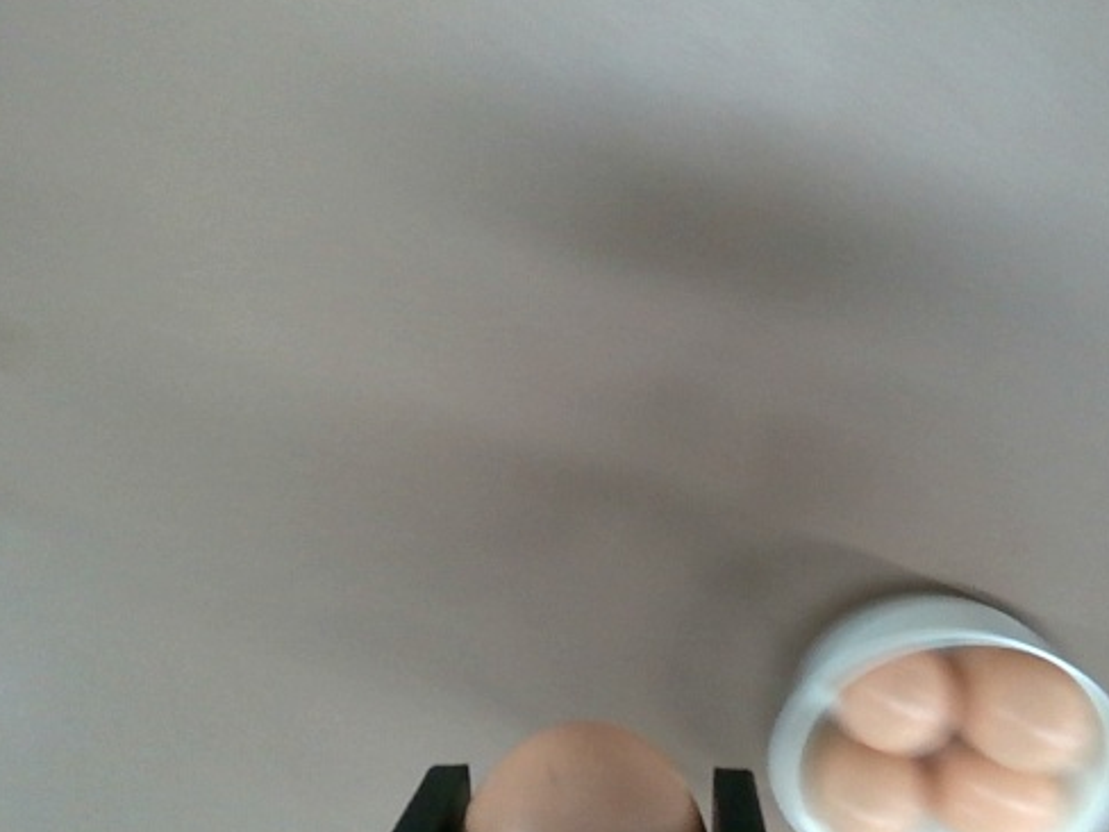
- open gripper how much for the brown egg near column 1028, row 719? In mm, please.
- Probably around 42 mm.
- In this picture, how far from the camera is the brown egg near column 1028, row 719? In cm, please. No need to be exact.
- 30 cm from the camera.
